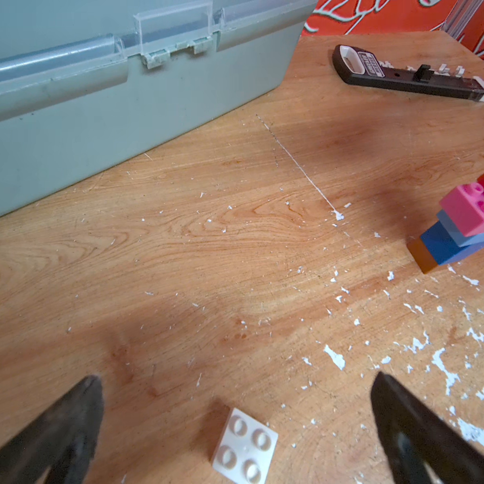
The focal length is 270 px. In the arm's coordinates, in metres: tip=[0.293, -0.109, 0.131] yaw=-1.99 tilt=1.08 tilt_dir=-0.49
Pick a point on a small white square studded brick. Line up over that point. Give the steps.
Small white square studded brick: at (244, 452)
Going straight down, the gripper lands at: (212, 411)
Offset right in the image ≈ 0.019 m
Offset up in the image ≈ -0.021 m
Image right, in the arm's axes = (cos(yaw), sin(yaw)) = (cos(-1.99), sin(-1.99)) = (-0.407, -0.913)
Image up, in the arm's axes = (-sin(yaw), cos(yaw)) = (0.913, -0.407)
Move = offset right × image right + offset up × image up = 0.019 × (-0.407, -0.913) + (-0.021) × (0.913, -0.407) = (-0.027, -0.009) m
New position = tip + move = (0.293, -0.109) + (-0.027, -0.009) = (0.266, -0.118) m
Length of the move = √((-0.027)² + (-0.009)²) = 0.028 m
Already lined up (within 0.02 m)? 0.028 ≥ 0.02, so no
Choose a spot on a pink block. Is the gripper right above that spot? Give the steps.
Pink block: at (475, 212)
Going straight down, the gripper lands at: (212, 411)
Offset right in the image ≈ 0.181 m
Offset up in the image ≈ 0.111 m
Image right, in the arm's axes = (cos(yaw), sin(yaw)) = (cos(-1.99), sin(-1.99)) = (-0.407, -0.913)
Image up, in the arm's axes = (-sin(yaw), cos(yaw)) = (0.913, -0.407)
Move = offset right × image right + offset up × image up = 0.181 × (-0.407, -0.913) + 0.111 × (0.913, -0.407) = (0.028, -0.210) m
New position = tip + move = (0.293, -0.109) + (0.028, -0.210) = (0.321, -0.319) m
Length of the move = √(0.028² + (-0.210)²) = 0.212 m
Lined up (within 0.02 m)? 0.212 ≥ 0.02, so no
